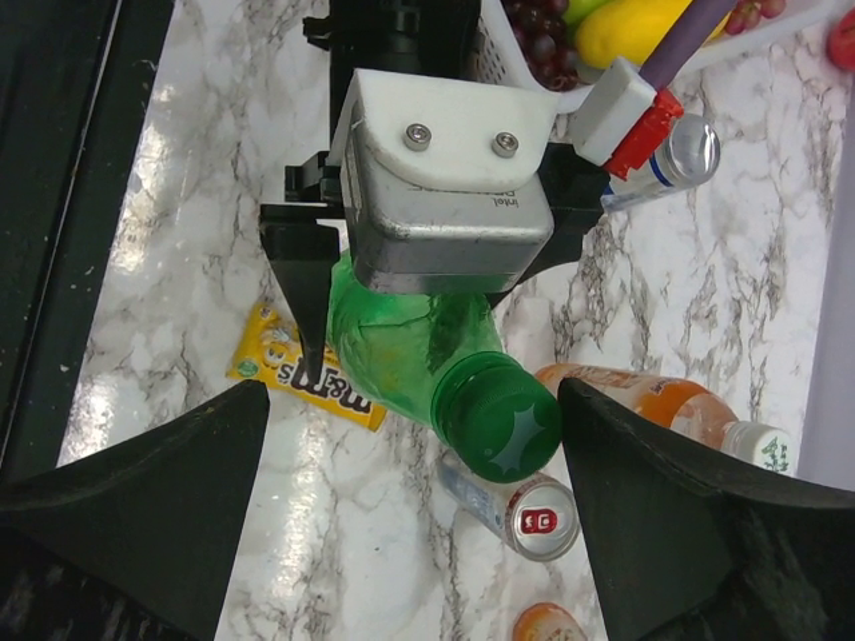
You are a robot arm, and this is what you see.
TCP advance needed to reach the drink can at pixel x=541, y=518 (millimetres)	37
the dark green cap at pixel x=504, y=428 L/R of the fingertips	right
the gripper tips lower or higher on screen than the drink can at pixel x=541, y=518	higher
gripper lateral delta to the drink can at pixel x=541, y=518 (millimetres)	76 right
